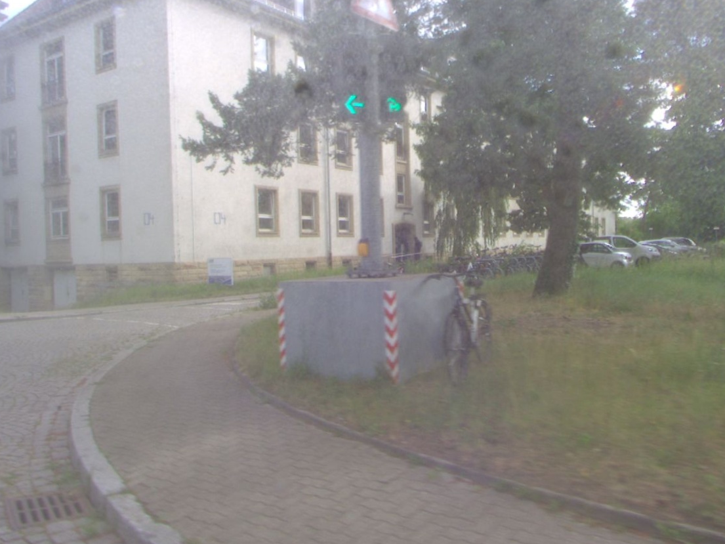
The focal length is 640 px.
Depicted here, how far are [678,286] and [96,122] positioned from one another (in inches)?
982

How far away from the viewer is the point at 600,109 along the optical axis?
1055cm

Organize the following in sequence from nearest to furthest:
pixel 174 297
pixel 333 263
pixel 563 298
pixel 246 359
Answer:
pixel 246 359, pixel 563 298, pixel 174 297, pixel 333 263

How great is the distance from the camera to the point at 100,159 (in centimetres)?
2832

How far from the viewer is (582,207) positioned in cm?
1355

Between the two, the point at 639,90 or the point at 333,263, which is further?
the point at 333,263

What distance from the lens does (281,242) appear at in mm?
30516

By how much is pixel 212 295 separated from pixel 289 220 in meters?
9.36

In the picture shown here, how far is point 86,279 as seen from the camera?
29298mm

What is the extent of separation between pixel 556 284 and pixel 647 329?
15.5 feet

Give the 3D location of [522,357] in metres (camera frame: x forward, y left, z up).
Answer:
(6.29, -1.57, -0.80)

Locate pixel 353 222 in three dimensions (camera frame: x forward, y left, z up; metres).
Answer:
(35.12, 0.48, 2.59)

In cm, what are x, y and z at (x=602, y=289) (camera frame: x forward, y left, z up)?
(1231, -463, -31)

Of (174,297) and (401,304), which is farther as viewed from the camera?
(174,297)

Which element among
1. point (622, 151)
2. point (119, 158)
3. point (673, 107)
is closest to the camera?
point (673, 107)

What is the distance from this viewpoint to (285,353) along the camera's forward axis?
665 cm

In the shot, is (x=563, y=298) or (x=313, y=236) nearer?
(x=563, y=298)

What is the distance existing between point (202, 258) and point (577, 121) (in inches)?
695

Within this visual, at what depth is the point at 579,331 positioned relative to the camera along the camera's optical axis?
8853mm

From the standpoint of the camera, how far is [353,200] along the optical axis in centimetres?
3508

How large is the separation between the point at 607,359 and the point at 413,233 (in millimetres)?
34002

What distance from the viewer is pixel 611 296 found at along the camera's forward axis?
11790 mm

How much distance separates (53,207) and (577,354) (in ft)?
97.9
